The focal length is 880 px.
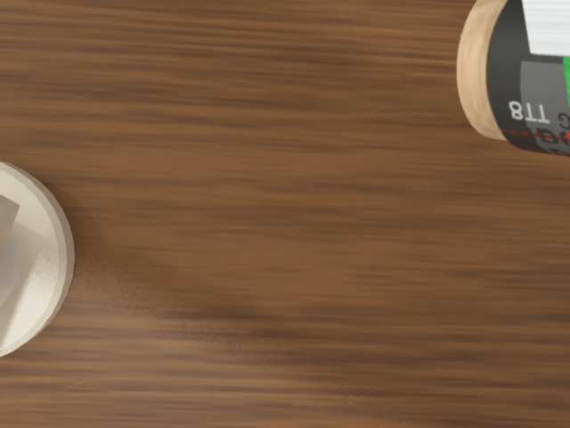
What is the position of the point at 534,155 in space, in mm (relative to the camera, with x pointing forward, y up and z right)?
(583, 39, 166)

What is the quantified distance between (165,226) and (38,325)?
3.93 inches

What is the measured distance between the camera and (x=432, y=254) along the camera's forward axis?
0.579m

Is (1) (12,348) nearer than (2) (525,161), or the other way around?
(1) (12,348)

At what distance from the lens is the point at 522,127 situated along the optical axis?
0.360 meters

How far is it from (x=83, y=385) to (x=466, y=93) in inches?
12.79

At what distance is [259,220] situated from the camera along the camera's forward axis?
1.875 feet

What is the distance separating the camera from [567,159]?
0.584 m

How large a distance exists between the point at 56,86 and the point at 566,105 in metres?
0.342

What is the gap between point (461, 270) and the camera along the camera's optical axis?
580 mm

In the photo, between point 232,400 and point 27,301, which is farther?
point 232,400

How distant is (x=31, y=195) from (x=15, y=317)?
7.4cm

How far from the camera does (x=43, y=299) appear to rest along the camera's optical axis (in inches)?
20.82

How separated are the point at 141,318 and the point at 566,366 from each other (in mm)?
283

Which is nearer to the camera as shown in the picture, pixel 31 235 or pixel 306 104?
pixel 31 235

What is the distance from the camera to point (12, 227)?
1.730 feet

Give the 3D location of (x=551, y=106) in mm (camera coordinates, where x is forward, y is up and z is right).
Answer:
(342, 42, 104)

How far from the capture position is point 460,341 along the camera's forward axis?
0.581 m

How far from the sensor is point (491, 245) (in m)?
0.582

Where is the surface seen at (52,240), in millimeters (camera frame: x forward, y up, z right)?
(529, -16, -140)

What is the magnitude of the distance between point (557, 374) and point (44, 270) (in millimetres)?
339
